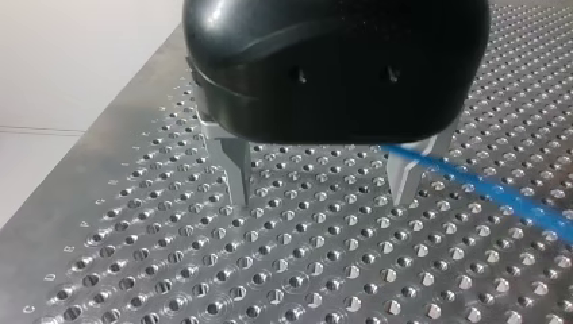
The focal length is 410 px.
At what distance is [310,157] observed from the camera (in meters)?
0.310

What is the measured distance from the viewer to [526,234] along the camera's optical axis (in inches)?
9.90

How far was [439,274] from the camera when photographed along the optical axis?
0.748 ft

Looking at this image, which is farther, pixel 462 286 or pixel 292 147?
pixel 292 147

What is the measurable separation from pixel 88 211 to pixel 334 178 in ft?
0.537

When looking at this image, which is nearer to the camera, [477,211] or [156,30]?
[477,211]

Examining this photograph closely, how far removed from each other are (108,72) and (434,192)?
1.274 metres

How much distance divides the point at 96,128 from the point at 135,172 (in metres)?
0.074

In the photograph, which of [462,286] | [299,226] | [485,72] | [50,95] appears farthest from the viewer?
[50,95]

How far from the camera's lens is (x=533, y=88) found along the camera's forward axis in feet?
1.302

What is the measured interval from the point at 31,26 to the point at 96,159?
3.938 ft

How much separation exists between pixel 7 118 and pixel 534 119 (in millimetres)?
1656

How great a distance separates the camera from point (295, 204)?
27.0 centimetres

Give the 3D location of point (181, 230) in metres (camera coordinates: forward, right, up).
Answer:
(0.253, -0.067, -0.034)

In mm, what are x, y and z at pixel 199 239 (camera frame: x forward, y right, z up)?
(246, -55, -39)

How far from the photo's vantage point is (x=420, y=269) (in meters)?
0.231

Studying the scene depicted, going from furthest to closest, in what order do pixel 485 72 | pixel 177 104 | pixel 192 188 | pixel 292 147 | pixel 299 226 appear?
pixel 485 72
pixel 177 104
pixel 292 147
pixel 192 188
pixel 299 226

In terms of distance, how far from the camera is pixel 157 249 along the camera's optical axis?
9.46 inches

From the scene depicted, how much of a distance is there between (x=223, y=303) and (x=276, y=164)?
119mm

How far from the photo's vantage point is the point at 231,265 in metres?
0.232

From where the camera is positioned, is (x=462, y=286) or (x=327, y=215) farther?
(x=327, y=215)

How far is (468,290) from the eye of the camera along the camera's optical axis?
220 mm

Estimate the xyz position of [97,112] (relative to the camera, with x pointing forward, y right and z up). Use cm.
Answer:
(141.0, -66.1, 21.3)
